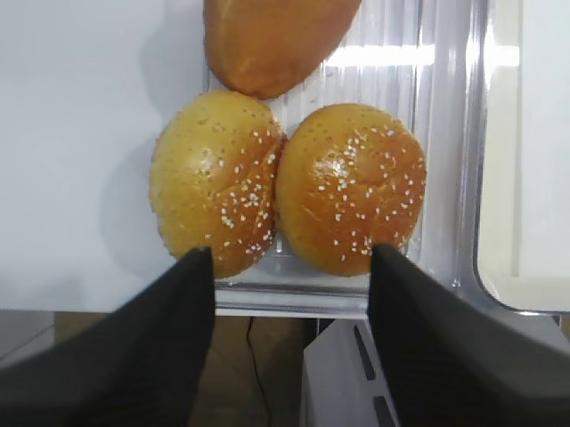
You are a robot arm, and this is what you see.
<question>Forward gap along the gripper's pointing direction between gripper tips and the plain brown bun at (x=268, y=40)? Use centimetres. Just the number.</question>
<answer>11.4</answer>
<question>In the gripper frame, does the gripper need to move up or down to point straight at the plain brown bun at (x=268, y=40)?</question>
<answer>up</answer>
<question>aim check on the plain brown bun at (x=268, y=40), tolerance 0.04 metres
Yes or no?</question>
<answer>No.</answer>
